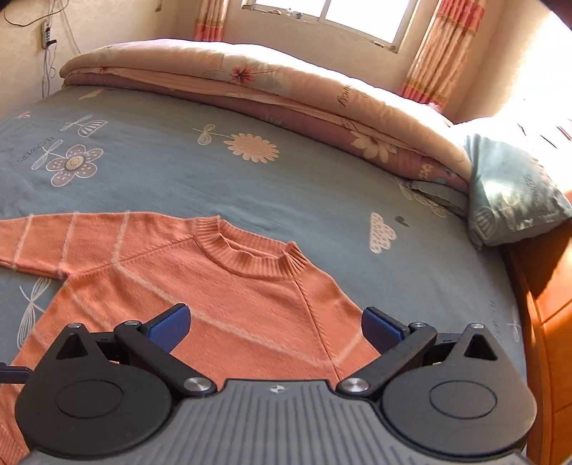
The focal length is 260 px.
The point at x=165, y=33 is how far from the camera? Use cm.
176.7 cm
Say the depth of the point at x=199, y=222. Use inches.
17.9 in
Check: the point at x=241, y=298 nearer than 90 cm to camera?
yes
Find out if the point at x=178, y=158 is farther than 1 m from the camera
no
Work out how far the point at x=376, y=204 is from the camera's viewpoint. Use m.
0.645 m
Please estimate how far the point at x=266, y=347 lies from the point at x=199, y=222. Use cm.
24.4 cm
